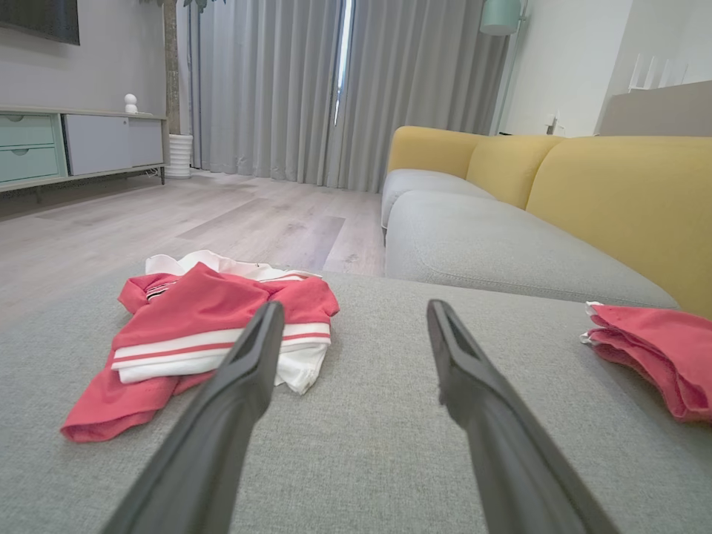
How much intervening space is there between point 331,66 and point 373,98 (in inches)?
19.36

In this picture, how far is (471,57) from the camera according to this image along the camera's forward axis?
11.244 feet

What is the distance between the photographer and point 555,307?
473 millimetres

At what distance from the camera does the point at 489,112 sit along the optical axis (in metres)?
3.563

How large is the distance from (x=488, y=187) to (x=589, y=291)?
1.664 m

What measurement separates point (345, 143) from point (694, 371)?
12.268ft

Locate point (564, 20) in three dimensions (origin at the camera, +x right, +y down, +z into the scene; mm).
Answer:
(1317, -1564, 2299)

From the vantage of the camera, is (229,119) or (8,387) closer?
(8,387)

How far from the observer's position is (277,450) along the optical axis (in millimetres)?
216

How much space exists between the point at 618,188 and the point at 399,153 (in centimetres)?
200.8

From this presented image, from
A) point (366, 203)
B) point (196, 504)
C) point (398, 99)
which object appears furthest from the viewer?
point (398, 99)

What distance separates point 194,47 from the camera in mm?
3508

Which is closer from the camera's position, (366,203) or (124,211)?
(124,211)

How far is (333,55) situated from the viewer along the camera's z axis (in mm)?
3499

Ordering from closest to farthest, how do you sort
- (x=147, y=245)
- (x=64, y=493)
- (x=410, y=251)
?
(x=64, y=493) < (x=410, y=251) < (x=147, y=245)

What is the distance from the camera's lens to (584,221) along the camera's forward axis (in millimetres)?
1194

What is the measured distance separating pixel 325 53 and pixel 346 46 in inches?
8.34

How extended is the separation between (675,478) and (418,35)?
3924 millimetres

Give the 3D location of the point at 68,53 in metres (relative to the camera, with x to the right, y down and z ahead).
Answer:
(-1.776, -1.323, 2.194)

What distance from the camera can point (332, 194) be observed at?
3.383 meters

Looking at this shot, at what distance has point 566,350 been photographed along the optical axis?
35.2cm

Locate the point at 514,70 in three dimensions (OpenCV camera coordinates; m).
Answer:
(1.354, -1.679, 3.136)

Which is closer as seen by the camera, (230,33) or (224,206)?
(224,206)
